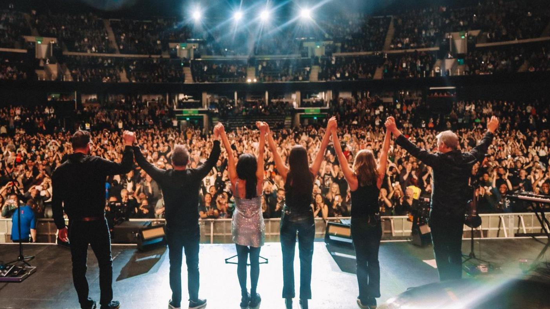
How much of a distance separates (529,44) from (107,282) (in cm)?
2445

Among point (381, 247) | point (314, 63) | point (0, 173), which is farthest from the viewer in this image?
point (314, 63)

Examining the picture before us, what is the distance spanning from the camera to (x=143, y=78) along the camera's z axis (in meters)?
21.9

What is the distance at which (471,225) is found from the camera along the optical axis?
392 cm

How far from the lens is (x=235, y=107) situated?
21.1 meters

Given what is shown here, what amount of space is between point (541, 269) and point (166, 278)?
4.23 metres

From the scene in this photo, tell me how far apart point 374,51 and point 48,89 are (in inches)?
847

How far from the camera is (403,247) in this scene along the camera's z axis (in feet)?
15.6

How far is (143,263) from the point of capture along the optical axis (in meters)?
4.08

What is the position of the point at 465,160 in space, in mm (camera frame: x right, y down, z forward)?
(1632, 52, 3043)

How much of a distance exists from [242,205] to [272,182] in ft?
13.7

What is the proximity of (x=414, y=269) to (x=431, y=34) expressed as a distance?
75.4 feet

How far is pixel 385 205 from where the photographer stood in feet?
21.4

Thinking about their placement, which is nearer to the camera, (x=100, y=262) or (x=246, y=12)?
(x=100, y=262)

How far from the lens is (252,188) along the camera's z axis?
2.99 m

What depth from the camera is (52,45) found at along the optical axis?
20.8 m

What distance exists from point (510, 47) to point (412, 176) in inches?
751

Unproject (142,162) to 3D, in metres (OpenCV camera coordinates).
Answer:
(-1.14, 0.07, 2.88)

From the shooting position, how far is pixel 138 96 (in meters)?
23.5

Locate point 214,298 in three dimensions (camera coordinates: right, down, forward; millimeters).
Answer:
(-589, 1393, 3257)

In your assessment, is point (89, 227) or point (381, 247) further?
point (381, 247)

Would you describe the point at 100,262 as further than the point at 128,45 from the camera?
No

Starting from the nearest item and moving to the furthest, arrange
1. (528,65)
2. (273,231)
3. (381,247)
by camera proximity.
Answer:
1. (381,247)
2. (273,231)
3. (528,65)
